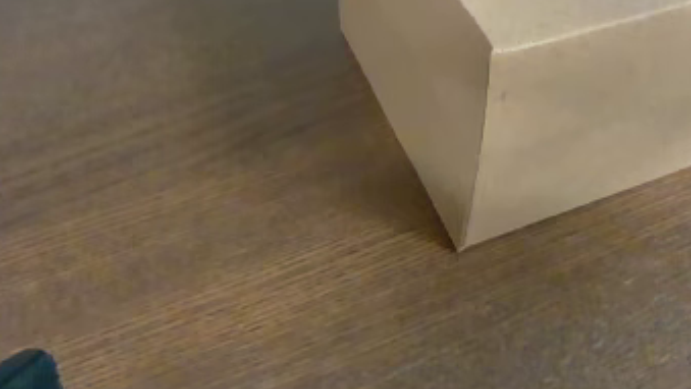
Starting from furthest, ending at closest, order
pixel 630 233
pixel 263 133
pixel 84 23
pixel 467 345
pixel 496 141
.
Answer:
pixel 84 23 > pixel 263 133 > pixel 630 233 > pixel 467 345 > pixel 496 141

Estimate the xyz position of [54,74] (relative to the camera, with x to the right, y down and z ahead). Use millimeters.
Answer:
(-131, -55, 306)

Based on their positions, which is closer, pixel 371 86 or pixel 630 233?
pixel 630 233

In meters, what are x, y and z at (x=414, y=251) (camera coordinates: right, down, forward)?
(0.026, 0.021, 0.246)

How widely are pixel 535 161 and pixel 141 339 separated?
143mm

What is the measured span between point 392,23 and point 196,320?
0.124m

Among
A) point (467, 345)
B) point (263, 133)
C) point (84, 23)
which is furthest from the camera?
point (84, 23)

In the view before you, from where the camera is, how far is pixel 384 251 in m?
0.247

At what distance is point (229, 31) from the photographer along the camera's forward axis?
0.319 metres

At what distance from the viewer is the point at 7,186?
0.887 ft

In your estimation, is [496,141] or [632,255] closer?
[496,141]

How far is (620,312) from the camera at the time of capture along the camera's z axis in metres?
0.229

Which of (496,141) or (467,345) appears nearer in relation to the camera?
(496,141)

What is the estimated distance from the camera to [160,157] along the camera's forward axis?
0.907 feet

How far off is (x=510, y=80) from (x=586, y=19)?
0.082 feet

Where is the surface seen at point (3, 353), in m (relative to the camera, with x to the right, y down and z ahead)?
(-0.113, 0.052, 0.231)

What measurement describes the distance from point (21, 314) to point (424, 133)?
154 mm

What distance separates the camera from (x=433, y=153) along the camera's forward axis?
0.774ft

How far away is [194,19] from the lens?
0.325 meters

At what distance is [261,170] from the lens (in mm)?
270

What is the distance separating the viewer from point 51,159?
27.8 cm

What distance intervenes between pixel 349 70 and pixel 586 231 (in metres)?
0.127

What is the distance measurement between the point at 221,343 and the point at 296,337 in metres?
0.025
